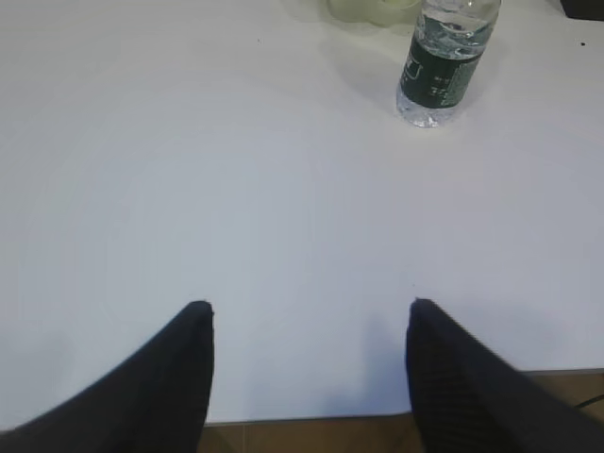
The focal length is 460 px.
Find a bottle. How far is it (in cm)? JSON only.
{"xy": [454, 28], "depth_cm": 34.6}
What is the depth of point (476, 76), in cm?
47.2
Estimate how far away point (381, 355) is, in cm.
32.1
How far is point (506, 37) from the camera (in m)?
0.507
